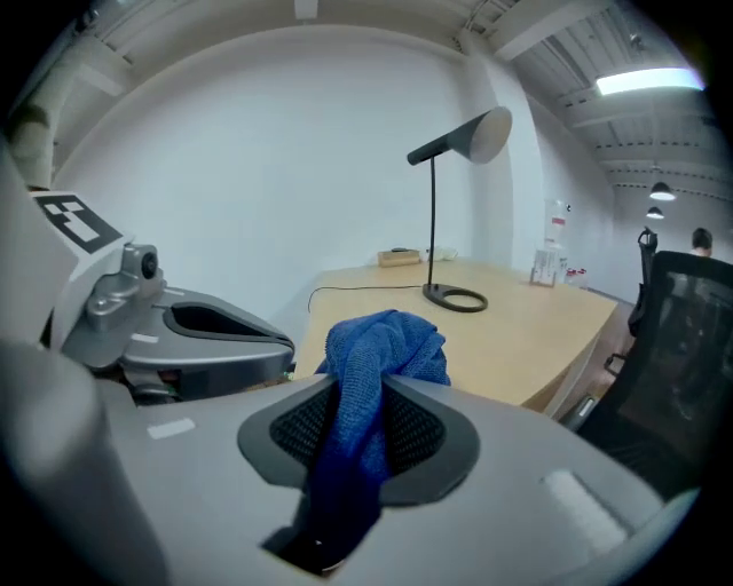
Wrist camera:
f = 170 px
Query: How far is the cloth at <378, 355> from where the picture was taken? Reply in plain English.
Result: Estimated at 10.1 cm.
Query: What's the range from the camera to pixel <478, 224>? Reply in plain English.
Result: Roughly 118.6 cm from the viewpoint.
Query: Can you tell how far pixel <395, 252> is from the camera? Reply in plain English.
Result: Looks like 102.4 cm.
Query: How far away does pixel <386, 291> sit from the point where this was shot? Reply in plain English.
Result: 60.2 cm, roughly.
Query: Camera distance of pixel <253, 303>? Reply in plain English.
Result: About 101.4 cm.
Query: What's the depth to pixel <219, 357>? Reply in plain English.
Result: Somewhere near 7.5 cm.
